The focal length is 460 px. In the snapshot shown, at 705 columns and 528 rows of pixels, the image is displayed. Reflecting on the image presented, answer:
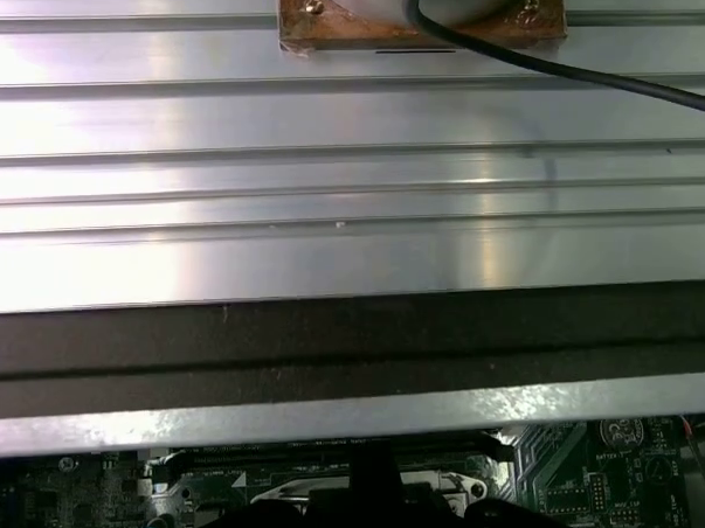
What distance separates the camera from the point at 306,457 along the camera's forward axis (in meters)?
0.20

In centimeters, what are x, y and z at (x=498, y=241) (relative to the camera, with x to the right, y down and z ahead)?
(8.0, -1.2, 25.3)

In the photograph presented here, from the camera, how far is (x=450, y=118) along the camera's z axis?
257mm

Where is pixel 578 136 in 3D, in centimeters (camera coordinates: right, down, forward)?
(12.7, -7.2, 25.9)

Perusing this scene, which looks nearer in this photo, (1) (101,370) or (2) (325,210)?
(1) (101,370)

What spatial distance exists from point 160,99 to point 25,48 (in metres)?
0.08

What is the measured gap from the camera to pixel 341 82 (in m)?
0.26

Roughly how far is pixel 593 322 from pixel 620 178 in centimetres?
23.6

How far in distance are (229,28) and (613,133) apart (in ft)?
0.73

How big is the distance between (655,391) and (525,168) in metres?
0.21

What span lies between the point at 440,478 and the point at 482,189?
0.15 meters

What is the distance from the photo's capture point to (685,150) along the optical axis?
0.858ft

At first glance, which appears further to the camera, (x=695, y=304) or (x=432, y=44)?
(x=432, y=44)

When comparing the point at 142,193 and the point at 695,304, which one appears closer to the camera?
the point at 695,304

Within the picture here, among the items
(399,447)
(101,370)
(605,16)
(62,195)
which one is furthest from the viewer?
(605,16)

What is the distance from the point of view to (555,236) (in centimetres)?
25.4

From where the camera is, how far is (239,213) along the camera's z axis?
24.7 centimetres

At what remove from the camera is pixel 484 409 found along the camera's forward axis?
62 mm

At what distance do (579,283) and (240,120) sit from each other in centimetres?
20.5

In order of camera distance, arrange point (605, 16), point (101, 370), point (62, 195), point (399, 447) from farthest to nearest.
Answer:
point (605, 16) → point (62, 195) → point (399, 447) → point (101, 370)

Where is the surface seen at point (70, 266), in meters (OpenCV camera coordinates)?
(-0.148, 0.002, 0.241)

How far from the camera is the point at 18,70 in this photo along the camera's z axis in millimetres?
248

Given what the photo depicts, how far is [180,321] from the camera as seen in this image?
61mm
